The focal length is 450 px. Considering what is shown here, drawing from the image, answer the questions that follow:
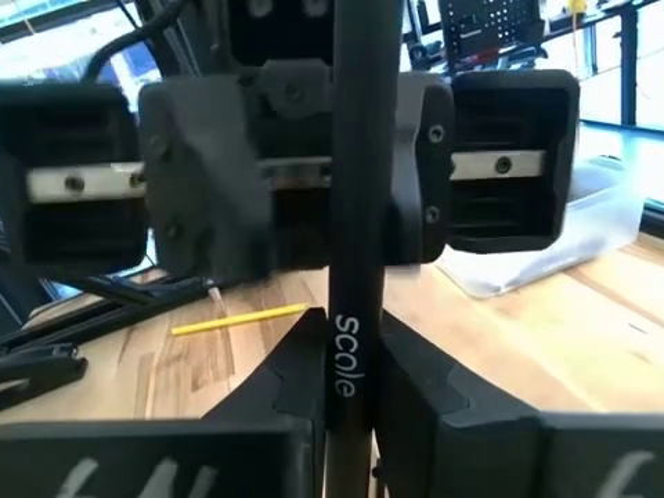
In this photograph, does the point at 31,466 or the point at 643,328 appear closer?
the point at 31,466

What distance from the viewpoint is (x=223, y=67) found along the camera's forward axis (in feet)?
0.476

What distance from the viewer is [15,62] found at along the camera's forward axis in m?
2.717

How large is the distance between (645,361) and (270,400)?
33.4cm

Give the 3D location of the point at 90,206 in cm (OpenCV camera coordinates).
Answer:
(-8.4, -1.5, 15.0)

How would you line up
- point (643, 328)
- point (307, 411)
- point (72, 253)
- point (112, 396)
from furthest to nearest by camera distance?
point (112, 396) → point (643, 328) → point (72, 253) → point (307, 411)

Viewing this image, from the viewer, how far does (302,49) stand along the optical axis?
13.6 centimetres

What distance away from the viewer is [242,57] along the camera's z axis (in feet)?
0.462

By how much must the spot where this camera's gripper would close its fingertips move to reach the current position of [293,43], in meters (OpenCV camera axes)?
(-0.016, -0.081, 0.026)

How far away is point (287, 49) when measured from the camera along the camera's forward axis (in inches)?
5.39

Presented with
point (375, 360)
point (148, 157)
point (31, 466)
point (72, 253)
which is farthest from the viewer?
point (72, 253)

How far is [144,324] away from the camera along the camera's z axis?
547 mm

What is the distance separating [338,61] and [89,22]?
3.399m

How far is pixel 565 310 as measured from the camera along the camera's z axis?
374 millimetres

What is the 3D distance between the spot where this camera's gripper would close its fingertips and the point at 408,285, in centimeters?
36.6

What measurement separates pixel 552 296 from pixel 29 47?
339.6 cm

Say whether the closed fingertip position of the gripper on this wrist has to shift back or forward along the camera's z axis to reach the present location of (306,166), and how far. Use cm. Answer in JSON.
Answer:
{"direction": "forward", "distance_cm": 2.4}

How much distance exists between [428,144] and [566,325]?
0.995ft

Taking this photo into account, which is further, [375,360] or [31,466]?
[375,360]

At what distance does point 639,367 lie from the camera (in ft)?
1.007

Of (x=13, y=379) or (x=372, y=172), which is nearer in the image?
(x=372, y=172)

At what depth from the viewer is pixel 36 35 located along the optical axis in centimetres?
269.9

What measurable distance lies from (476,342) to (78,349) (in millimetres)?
463

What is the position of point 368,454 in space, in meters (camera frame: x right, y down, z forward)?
(0.007, 0.041, 0.090)

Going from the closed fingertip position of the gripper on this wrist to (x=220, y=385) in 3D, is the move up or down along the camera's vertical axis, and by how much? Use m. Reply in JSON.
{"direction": "down", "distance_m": 0.106}

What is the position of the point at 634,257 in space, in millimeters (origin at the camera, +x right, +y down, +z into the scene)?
(267, 8, 410)

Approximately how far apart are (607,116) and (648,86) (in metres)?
0.491
